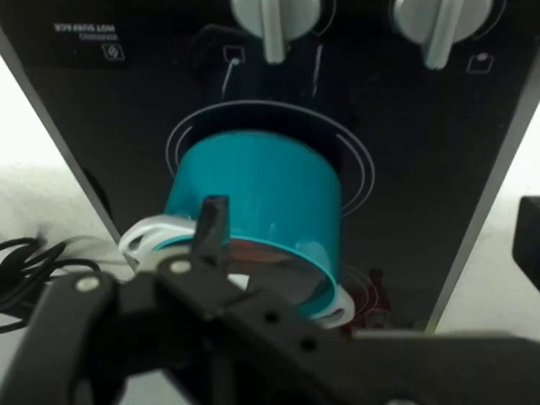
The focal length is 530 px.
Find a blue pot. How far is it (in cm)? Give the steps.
Pixel: (247, 165)
Edges: (178, 169), (338, 245)
Apparent span = sqrt((338 - 178)**2 + (245 - 169)**2) = 177 px
Real span ~ 10.5 cm
Distance from the camera = focal length * real span / apparent span = 530 * 10.5 / 177 = 31.4 cm
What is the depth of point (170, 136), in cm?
34.6
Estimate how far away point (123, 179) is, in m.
0.40
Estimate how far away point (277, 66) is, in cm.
28.4
